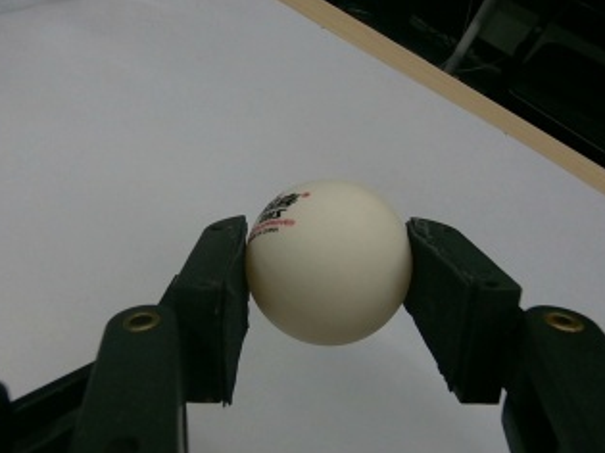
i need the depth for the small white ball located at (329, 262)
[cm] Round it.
about 8 centimetres
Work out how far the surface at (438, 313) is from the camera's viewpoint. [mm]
about 82 millimetres
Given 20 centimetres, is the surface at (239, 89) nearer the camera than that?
no
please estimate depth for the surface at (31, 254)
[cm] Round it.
about 20 centimetres
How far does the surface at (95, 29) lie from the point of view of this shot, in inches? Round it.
about 12 inches
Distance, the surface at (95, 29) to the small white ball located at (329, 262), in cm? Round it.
about 33 centimetres
